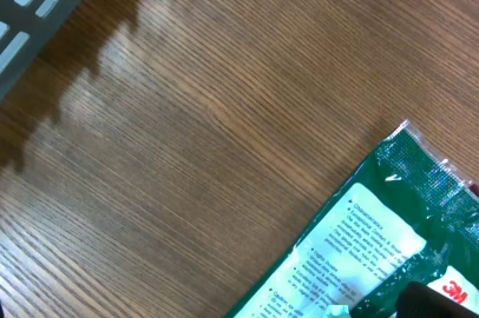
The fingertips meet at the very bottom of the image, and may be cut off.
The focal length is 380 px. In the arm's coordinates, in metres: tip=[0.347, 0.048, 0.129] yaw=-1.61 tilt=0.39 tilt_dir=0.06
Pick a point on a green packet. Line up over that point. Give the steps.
Green packet: pixel (404, 229)
Spot straight below the gripper: (210, 210)
Offset right in the image ≈ 0.112 m
Offset up in the image ≈ -0.008 m
Image right, in the arm's axes = (cos(yaw), sin(yaw)) = (cos(-1.61), sin(-1.61)) = (-0.039, -0.999)
Image up, in the arm's axes = (-sin(yaw), cos(yaw)) = (0.999, -0.039)
Move = offset right × image right + offset up × image up = 0.112 × (-0.039, -0.999) + (-0.008) × (0.999, -0.039) = (-0.012, -0.112) m
Target = tip + move = (0.347, 0.048) + (-0.012, -0.112) = (0.335, -0.064) m
Distance to move = √((-0.012)² + (-0.112)²) = 0.113 m
Lined up to begin with (within 0.02 m)? 0.113 ≥ 0.02, so no
